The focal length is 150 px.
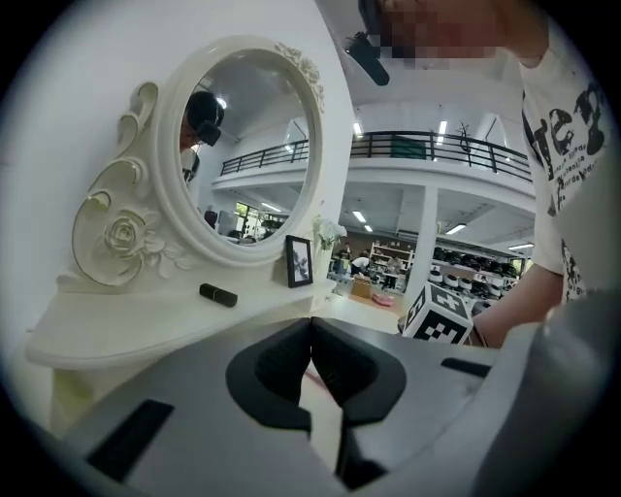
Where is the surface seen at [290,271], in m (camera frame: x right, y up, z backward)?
(-0.055, -0.071, -0.421)

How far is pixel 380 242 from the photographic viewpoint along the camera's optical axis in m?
5.520

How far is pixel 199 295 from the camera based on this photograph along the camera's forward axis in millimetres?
231

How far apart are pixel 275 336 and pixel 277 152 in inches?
174.37

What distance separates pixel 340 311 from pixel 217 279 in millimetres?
463

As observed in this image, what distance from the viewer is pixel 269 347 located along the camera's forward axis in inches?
2.55

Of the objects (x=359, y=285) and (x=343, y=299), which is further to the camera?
(x=359, y=285)

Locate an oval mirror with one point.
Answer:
[238,156]

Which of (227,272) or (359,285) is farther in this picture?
(359,285)

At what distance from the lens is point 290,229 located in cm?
49.2

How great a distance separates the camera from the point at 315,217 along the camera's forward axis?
59.6cm

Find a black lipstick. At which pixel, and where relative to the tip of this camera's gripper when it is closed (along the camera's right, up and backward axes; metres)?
(218, 294), offset (-0.170, -0.032, -0.122)

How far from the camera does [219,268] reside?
0.289 m

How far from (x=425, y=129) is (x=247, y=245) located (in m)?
4.286

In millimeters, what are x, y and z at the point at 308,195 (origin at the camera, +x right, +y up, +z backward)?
(-5, 200, -554)

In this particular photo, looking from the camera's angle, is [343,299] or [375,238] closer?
[343,299]

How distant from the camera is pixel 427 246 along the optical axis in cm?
210.5

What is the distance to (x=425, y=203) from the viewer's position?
2132 mm

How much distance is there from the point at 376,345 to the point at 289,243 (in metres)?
0.393
